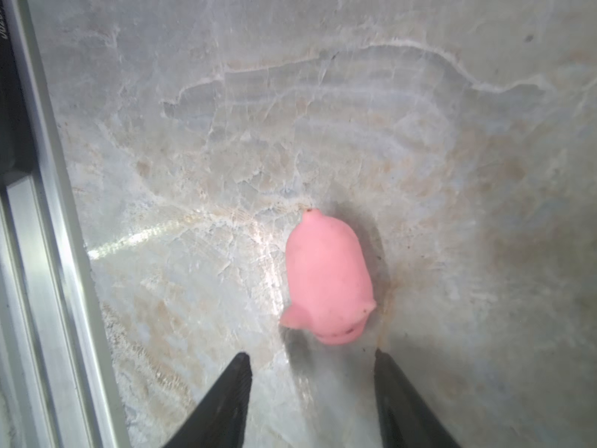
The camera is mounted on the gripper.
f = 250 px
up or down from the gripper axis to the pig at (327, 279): Up.
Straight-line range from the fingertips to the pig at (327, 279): 3 cm.
